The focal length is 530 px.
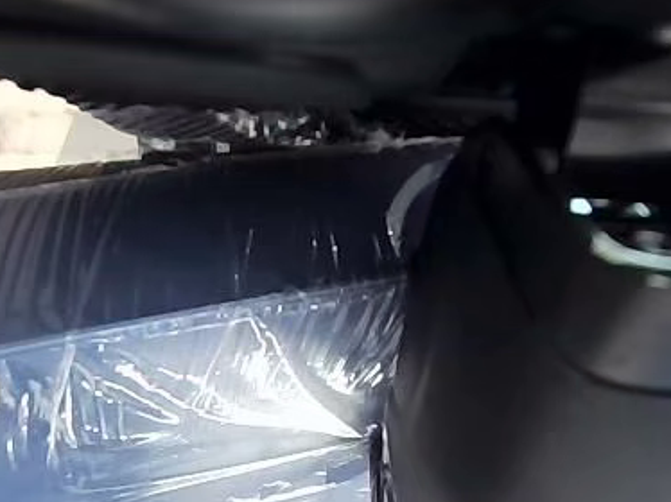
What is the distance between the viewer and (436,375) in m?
0.064

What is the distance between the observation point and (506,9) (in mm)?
47

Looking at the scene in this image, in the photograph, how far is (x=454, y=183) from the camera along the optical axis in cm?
6.2

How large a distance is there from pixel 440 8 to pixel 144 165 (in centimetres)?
5.7

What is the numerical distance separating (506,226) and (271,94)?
0.093ft

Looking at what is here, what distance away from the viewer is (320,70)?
0.173 feet

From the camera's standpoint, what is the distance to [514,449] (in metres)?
0.055

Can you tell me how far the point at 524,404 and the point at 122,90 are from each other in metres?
0.053

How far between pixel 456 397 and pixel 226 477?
0.182 ft

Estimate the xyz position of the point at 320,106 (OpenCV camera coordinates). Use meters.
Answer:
(-0.002, -0.017, 0.061)

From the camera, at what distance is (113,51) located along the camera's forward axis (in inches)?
2.02

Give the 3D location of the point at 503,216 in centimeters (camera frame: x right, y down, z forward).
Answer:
(1.6, -0.3, 5.3)

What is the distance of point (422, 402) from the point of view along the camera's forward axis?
0.219ft

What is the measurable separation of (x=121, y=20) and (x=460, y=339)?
47 millimetres

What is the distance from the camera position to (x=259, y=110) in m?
0.066

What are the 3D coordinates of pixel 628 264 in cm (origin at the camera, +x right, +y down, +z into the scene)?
(2.3, 0.1, 4.2)

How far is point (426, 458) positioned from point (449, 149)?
4.5 centimetres

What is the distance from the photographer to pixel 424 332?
6.7 cm
